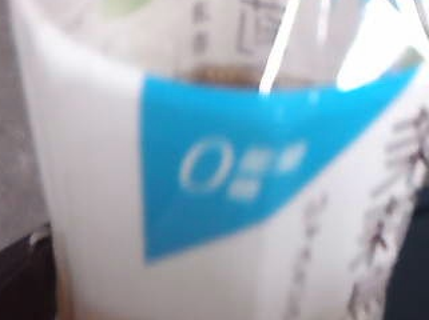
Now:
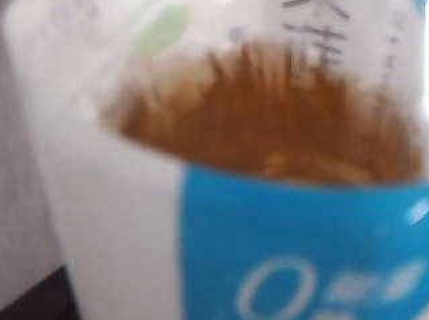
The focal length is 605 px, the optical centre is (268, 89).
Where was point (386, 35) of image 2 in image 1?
out of view
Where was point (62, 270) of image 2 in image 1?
on the gripper
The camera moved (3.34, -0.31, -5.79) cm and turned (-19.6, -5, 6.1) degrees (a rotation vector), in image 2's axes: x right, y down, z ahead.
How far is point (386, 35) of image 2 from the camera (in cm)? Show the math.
Match in image 1: out of view, so can't triangulate
Depth ~ 24.7 cm
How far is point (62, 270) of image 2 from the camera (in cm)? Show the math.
Match in image 1: it moves with the camera, so can't triangulate
Depth ~ 10.0 cm
